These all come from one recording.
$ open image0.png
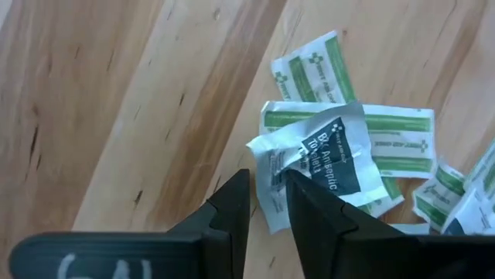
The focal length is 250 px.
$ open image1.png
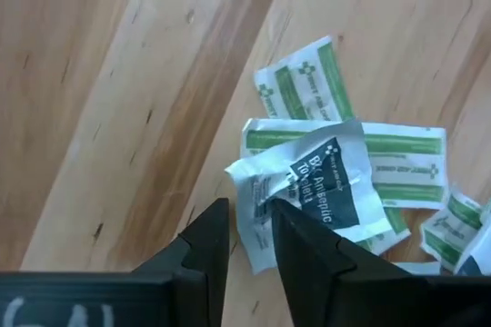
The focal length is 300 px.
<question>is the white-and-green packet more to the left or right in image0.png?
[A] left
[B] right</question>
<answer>B</answer>
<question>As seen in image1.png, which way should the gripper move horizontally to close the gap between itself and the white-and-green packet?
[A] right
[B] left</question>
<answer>A</answer>
